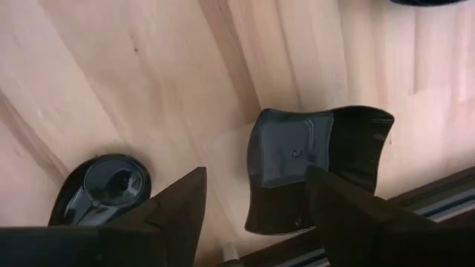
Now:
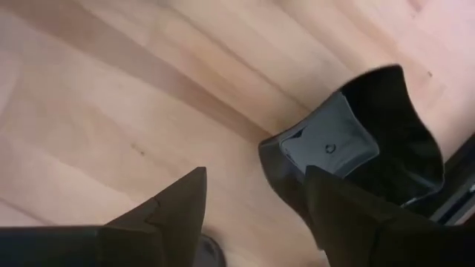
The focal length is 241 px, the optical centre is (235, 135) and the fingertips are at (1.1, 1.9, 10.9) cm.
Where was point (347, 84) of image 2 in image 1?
[345, 107]
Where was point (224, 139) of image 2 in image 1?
[221, 89]
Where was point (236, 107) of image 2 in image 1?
[251, 69]
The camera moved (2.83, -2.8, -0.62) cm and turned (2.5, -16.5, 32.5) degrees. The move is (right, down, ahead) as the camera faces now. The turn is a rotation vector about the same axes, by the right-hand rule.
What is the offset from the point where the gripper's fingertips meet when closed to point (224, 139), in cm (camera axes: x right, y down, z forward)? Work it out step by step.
In image 1: (221, 89)
Lens distortion: small
Corrected for the turn = (221, 89) rotated by (-2.5, 16.5, -32.5) degrees = (267, 94)
Shift in y = 94 - 139 = -45 px
Pixels from centre = 94 - 135 = -41 px
Depth = (focal length * move down - pixels from centre * move ahead) / shift = (241 * (-2.8) - (-41) * (-0.62)) / (-45) = (-674.8 - 25.42) / (-45) = -700.22 / (-45) = 15.6 cm
Right of the camera = (x - centre x) * depth / focal length = (224 - 235) * 15.6 / 241 = -0.7 cm
Down from the camera = (y - centre y) * depth / focal length = (139 - 135) * 15.6 / 241 = 0.3 cm
Offset = (right, down, depth) - fingertips = (-0.7, 0.3, 15.6) - (1.1, 1.9, 10.9) = (-1.8, -1.6, 4.7) cm
Between the fingers? no
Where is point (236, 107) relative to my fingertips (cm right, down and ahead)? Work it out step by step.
In image 1: (251, 69)
Lens distortion: small
Corrected for the turn = (251, 69) rotated by (-2.5, 16.5, -32.5) degrees = (282, 60)
Shift in y = 60 - 107 = -47 px
Pixels from centre = 60 - 135 = -75 px
Depth = (focal length * move down - pixels from centre * move ahead) / shift = (241 * (-2.8) - (-75) * (-0.62)) / (-47) = (-674.8 - 46.5) / (-47) = -721.3 / (-47) = 15.3 cm
Right of the camera = (x - centre x) * depth / focal length = (236 - 235) * 15.3 / 241 = 0.1 cm
Down from the camera = (y - centre y) * depth / focal length = (107 - 135) * 15.3 / 241 = -1.8 cm
Offset = (right, down, depth) - fingertips = (0.1, -1.8, 15.3) - (1.1, 1.9, 10.9) = (-1.0, -3.7, 4.4) cm
Between the fingers? no
